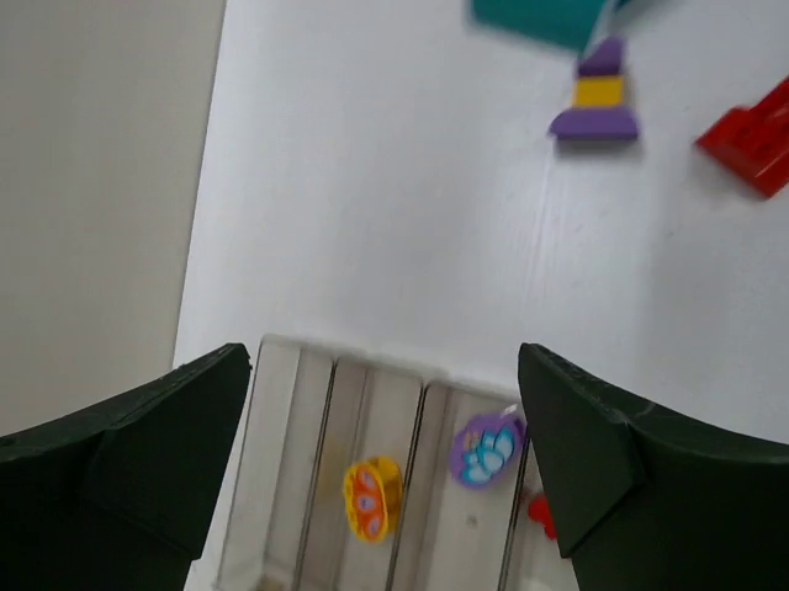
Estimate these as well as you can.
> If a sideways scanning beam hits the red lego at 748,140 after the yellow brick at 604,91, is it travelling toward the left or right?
Right.
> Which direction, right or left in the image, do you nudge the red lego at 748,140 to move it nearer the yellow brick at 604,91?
Left.
